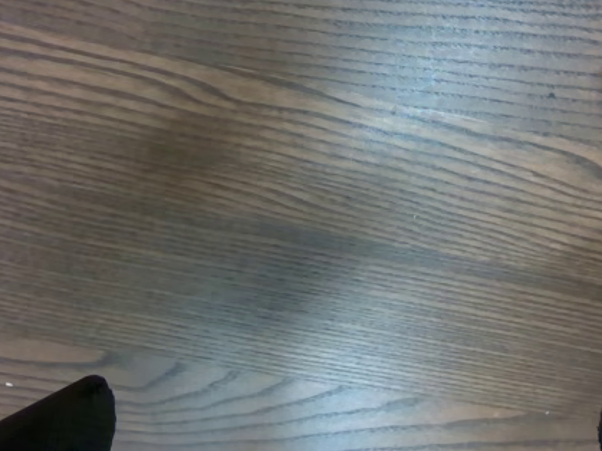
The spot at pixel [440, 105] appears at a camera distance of 9.0 inches.
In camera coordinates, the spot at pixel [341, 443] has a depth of 11.2 inches.
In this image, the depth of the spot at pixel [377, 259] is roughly 9.9 inches.
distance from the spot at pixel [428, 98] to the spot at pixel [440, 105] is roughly 0.3 inches
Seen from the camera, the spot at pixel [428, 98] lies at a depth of 9.0 inches.
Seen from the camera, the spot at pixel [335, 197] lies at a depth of 9.6 inches.
